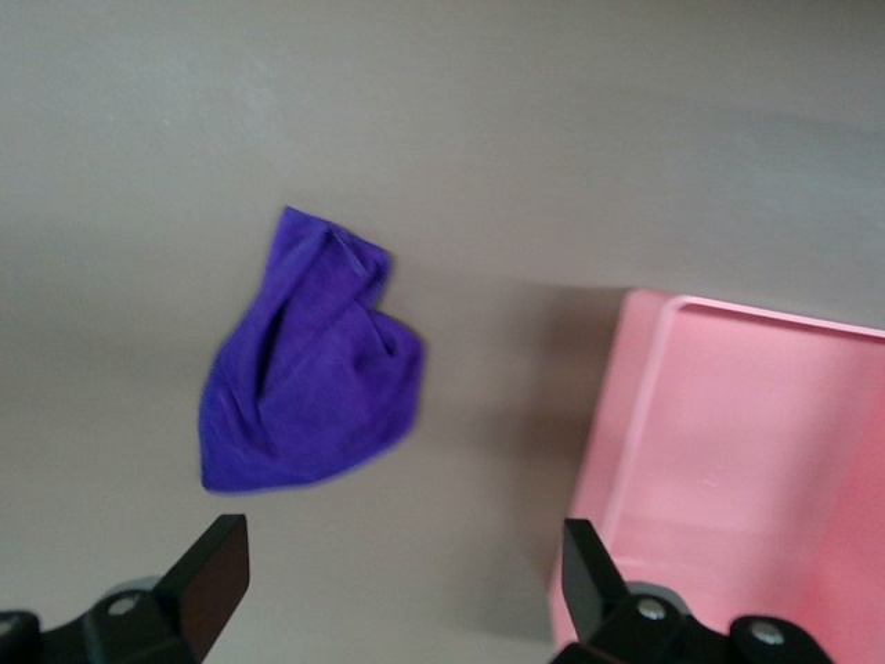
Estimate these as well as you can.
**Question:** Right or left? Which way must the pink bin @ x=733, y=477 be moved for it to appear horizontally centred in the photo?
**Answer:** Left.

**Question:** Horizontal direction for moving the pink bin @ x=733, y=477 to the cloth @ x=311, y=388? (left/right)
**Answer:** Left.

